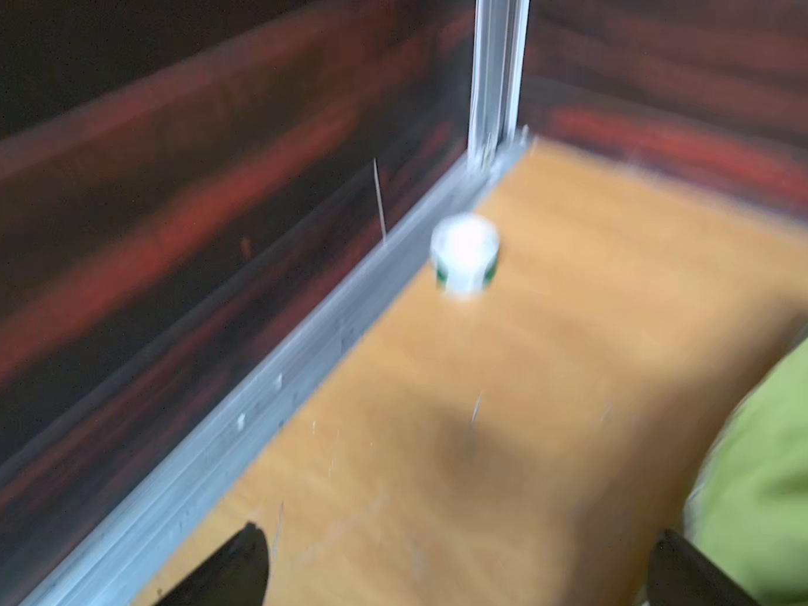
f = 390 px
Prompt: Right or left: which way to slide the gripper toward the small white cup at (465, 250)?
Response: right

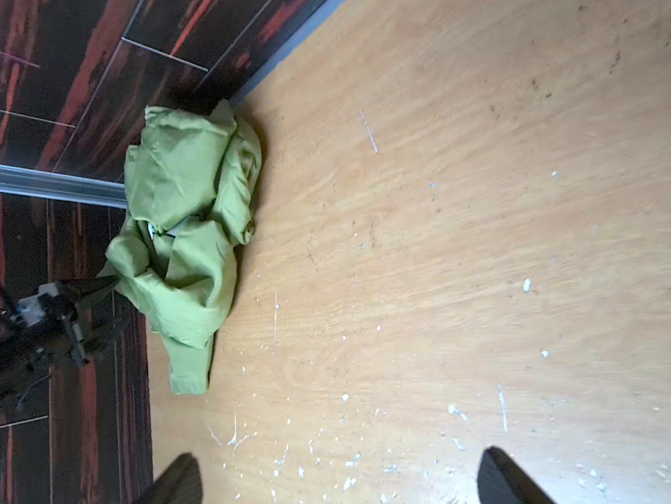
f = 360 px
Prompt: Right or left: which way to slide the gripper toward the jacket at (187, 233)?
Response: left

